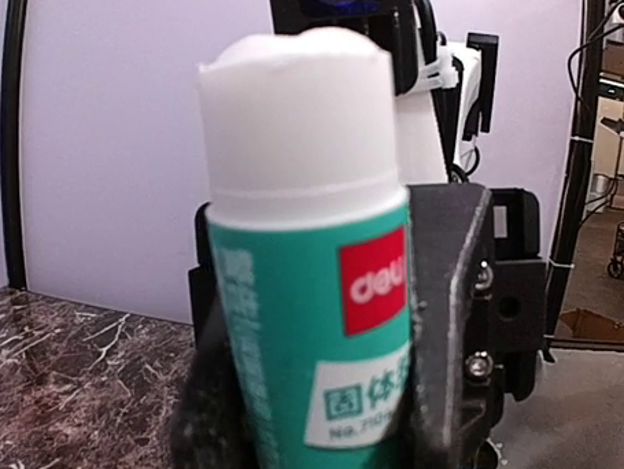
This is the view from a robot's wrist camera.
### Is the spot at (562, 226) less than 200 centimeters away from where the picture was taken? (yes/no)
Yes.

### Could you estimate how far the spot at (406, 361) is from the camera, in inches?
2.3 inches.

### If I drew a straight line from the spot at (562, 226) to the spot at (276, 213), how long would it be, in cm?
74.1 centimeters.

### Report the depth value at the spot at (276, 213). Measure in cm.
4.8 centimeters.

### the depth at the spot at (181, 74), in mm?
722 millimeters.

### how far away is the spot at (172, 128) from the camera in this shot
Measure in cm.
74.7 centimeters.

